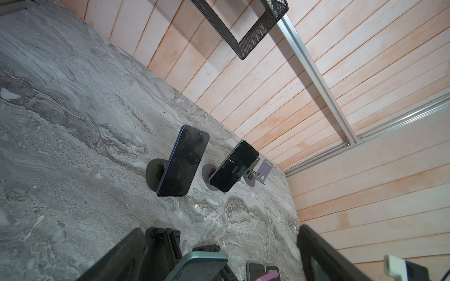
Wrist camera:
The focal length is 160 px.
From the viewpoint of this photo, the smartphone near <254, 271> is 411 mm away.
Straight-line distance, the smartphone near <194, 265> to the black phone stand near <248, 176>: 447 mm.
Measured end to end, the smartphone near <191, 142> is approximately 140 mm.
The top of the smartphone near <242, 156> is 147 mm above the table.
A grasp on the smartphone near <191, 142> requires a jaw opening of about 66 mm.
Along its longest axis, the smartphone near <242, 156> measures 138 mm.
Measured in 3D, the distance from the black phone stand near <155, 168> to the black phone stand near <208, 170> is 163 mm.
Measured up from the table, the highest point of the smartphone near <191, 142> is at 132 mm.
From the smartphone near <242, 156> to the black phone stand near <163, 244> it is 245 mm.
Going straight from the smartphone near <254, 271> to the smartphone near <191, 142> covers 359 mm.
